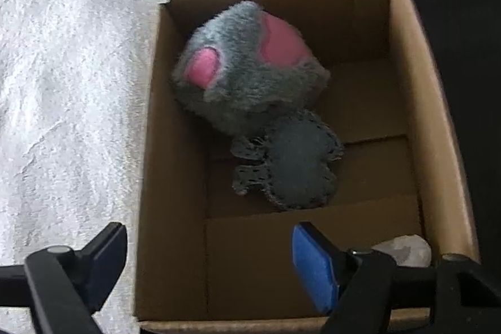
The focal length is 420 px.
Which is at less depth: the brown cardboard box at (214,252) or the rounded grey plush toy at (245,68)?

the rounded grey plush toy

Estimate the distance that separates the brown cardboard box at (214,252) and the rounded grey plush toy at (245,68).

11.4 cm

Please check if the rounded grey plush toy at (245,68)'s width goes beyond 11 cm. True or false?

false

